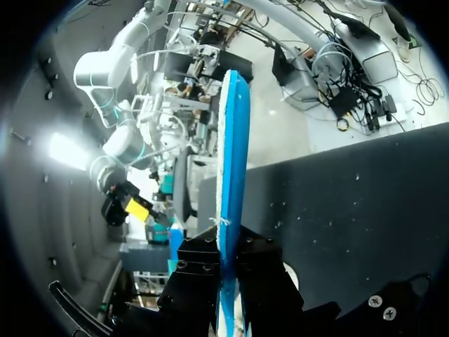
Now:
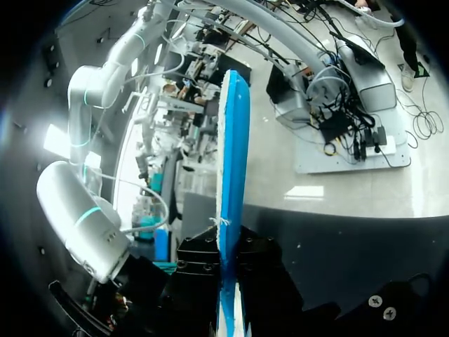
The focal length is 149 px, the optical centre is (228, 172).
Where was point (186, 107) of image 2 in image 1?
[192, 105]
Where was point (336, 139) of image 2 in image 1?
[347, 114]
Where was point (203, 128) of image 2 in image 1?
[211, 125]
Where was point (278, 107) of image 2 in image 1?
[286, 88]
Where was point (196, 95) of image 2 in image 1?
[200, 94]
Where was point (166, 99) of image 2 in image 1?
[170, 99]
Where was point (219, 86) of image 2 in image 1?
[221, 83]
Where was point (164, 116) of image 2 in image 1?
[170, 119]
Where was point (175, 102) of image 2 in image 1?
[180, 101]
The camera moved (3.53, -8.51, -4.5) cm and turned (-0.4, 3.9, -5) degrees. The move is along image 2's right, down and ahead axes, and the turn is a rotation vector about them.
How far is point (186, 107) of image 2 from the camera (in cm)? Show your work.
Match in image 1: (192, 105)
Lens distortion: too large to triangulate
Depth by eye ≈ 196.0 cm
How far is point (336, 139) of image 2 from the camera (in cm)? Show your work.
Match in image 1: (347, 114)
Lens distortion: too large to triangulate
Depth by eye ≈ 68.1 cm
